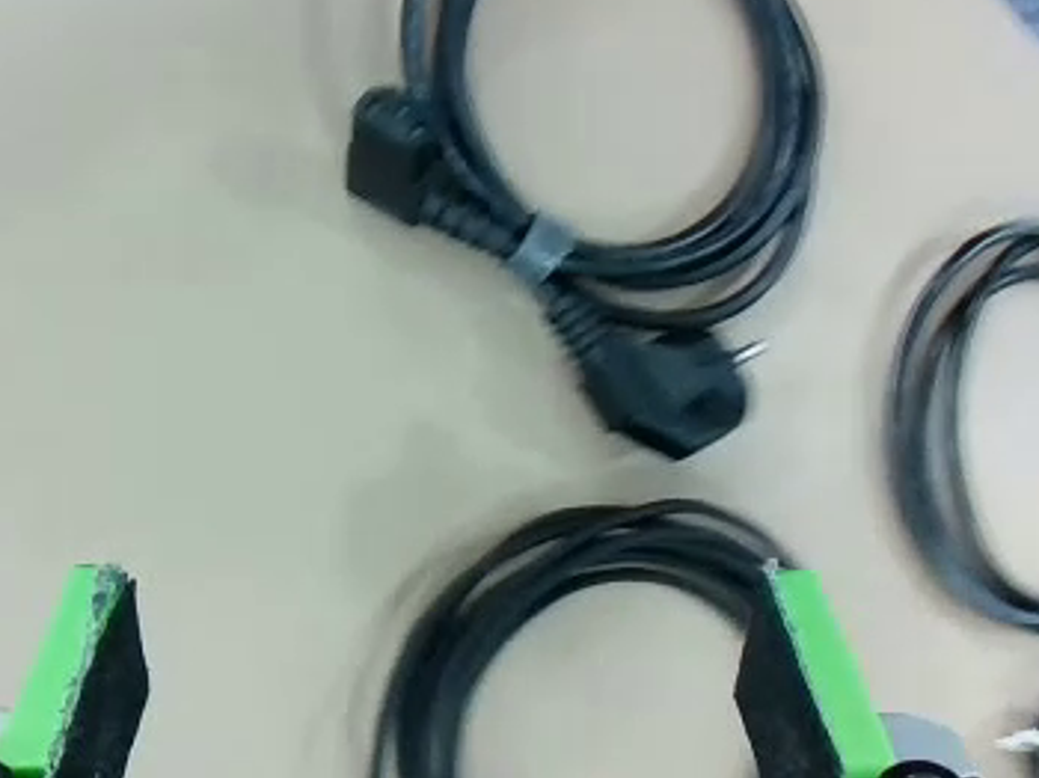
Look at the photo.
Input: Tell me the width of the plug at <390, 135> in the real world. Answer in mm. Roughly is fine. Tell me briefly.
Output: Around 24 mm, I'd say.
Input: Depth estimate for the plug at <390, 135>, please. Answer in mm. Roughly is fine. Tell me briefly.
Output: I'd estimate 280 mm.
